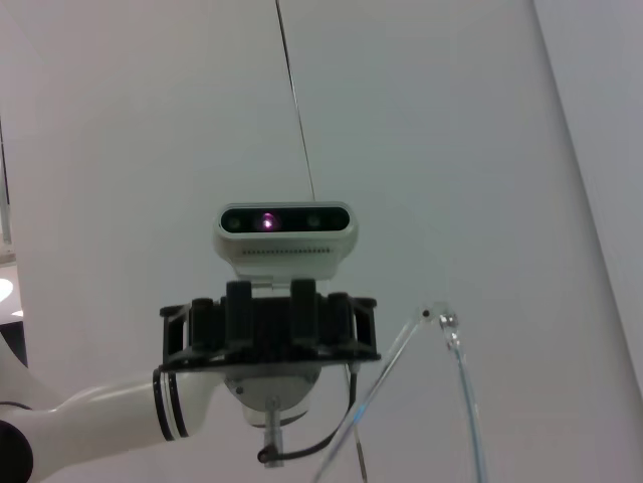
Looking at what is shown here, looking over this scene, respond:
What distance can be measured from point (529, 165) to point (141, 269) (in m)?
0.520

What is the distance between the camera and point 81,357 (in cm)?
74.8

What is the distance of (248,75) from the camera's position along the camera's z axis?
0.792 meters

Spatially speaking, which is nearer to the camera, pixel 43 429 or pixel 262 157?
pixel 43 429

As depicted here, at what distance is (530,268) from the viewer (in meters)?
0.795

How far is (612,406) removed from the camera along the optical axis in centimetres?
79.1

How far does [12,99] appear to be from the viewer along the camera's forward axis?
772 mm

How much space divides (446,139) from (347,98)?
14.2 centimetres

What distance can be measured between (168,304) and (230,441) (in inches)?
7.24

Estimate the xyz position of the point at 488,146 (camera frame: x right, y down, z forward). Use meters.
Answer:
(0.212, -0.128, 0.808)

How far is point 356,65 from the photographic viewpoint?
2.636ft

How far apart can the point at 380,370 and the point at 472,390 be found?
12.1 centimetres

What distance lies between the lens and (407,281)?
2.599 feet

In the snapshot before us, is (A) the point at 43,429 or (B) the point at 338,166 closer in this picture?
(A) the point at 43,429

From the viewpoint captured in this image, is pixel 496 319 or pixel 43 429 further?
pixel 496 319

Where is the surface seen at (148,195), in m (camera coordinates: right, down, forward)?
(-0.228, -0.060, 0.771)

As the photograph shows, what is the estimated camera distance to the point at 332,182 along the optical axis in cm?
79.1

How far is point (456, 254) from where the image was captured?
2.609 feet

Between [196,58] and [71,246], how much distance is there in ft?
0.932

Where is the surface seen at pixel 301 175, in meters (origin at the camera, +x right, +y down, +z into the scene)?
(-0.034, -0.087, 0.788)

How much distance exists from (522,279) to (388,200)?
20.2cm
